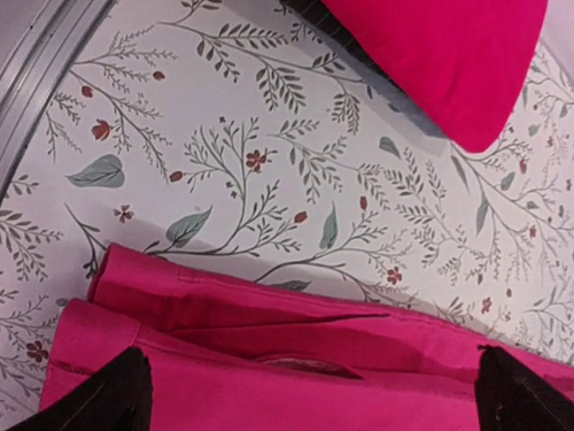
The lateral offset of the magenta cloth @ column 263, row 369 from the gripper fingertips is 28 mm left.
Ignoring sideways offset, the magenta cloth @ column 263, row 369 is ahead of the fingertips along the tool axis by 69 mm.
